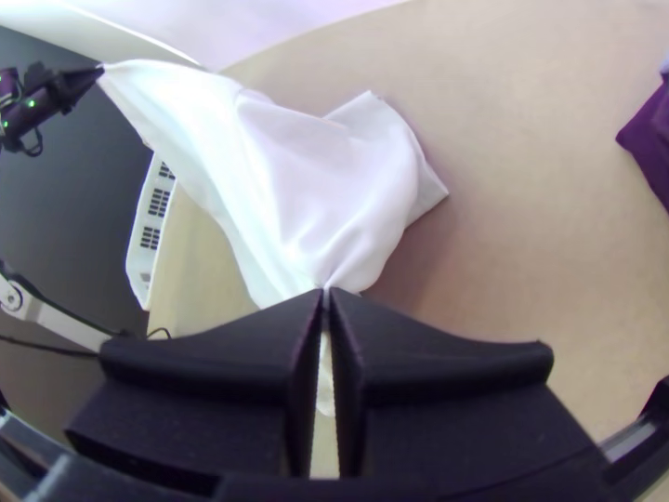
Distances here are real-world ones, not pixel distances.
Prompt: What's the spatial distance between pixel column 157, row 407 and pixel column 242, row 106? Round it.
Response: 23 cm.

Prompt: Which of pixel column 556, row 41 and pixel column 204, row 240 is at the greater distance from the camera?
Response: Pixel column 204, row 240.

Prompt: Quick sanity check: pixel column 465, row 212 more than 10 cm out from the camera?
Response: Yes.

Prompt: Depth check: which is nearer the camera, pixel column 422, row 243 or pixel column 577, row 133?
Response: Pixel column 577, row 133.

Prompt: what is distance of pixel column 157, row 407 to the camera
Round it.
Response: 4 cm.

Prompt: How far does pixel column 242, row 106 lie from the point of view of this shot? Round it.
Response: 21 cm.

Prompt: Could you work out the distance between pixel column 556, row 41 and pixel column 465, row 212? Round it.
Response: 20 cm.

